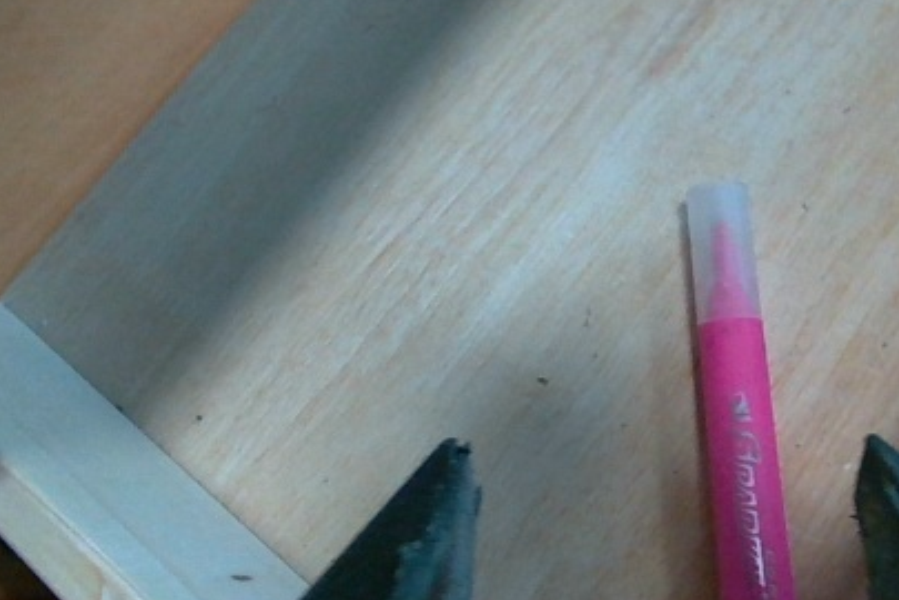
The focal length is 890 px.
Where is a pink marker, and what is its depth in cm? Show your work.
Position in the image: (746, 536)
Edge pixels: (708, 487), (779, 480)
Apparent size = sqrt((779 - 708)**2 + (487 - 480)**2) = 71 px
Real size ~ 1.6 cm
Depth = focal length * real size / apparent size = 890 * 1.6 / 71 = 20.1 cm
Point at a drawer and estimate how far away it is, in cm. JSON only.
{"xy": [522, 203], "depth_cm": 24.5}
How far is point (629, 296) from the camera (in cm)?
23.1
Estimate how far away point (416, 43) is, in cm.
26.7
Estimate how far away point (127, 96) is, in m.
0.13
